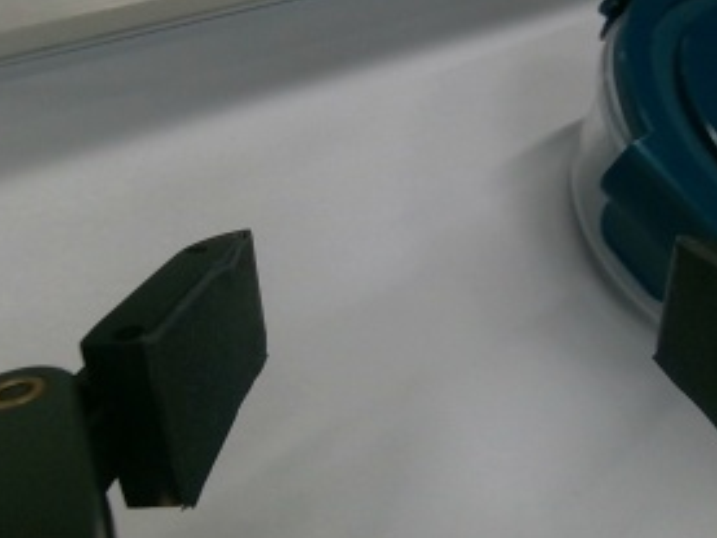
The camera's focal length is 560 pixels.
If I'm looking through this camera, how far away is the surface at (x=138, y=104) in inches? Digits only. 8.4
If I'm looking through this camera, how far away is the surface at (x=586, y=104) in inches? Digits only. 10.1
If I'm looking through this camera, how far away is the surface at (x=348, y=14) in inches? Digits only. 10.2
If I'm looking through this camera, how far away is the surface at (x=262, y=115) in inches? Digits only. 8.7
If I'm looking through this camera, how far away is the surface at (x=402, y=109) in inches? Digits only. 9.2
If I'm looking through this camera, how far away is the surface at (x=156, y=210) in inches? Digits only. 7.6
